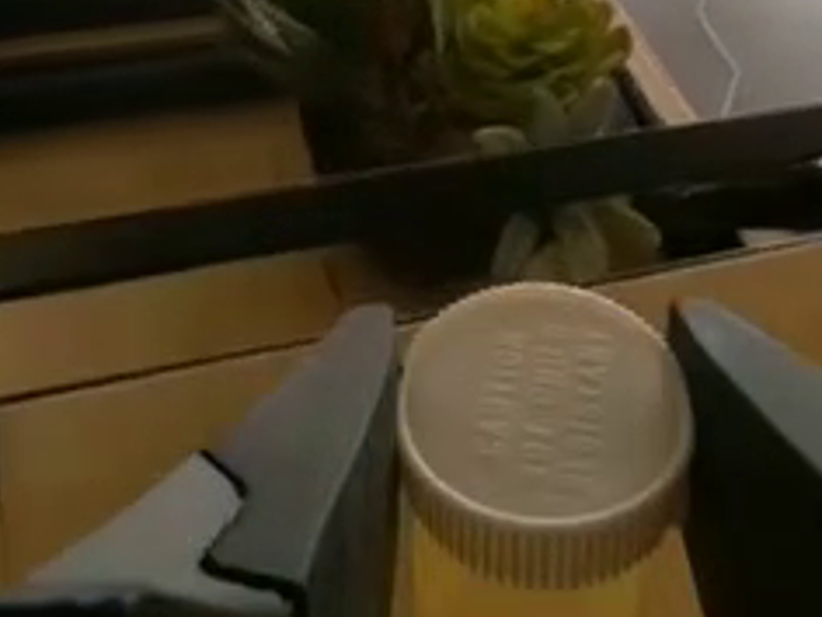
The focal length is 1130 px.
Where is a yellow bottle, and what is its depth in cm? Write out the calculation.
Pixel: (545, 406)
Opposite edges: (416, 533), (663, 533)
Span in the image = 663 - 416 = 247 px
Actual span ≈ 2.0 cm
Depth = focal length × actual span / span in the image = 1130 × 2.0 / 247 = 9.1 cm
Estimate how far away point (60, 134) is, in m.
0.410
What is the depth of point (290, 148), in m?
0.416
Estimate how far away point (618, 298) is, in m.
0.186
